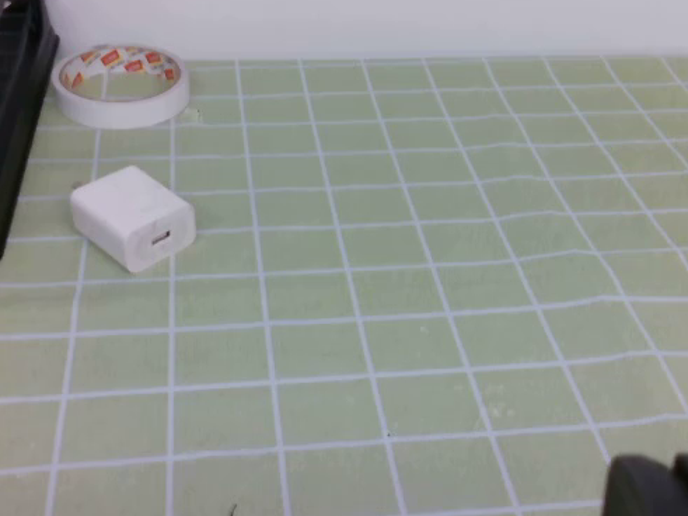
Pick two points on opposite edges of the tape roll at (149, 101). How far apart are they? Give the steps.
Real size ≈ 9.5 cm
Edges: (53, 86), (188, 86)
Size in the image = 188 - 53 = 135 px
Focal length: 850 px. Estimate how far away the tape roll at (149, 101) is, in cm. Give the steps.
Depth = focal length · real size / size in the image = 850 · 9.5 / 135 = 59.8 cm
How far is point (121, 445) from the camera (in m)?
0.389
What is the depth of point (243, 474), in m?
0.380
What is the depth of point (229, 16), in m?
0.681
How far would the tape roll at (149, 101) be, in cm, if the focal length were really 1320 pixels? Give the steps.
Depth = focal length · real size / size in the image = 1320 · 9.5 / 135 = 92.9 cm
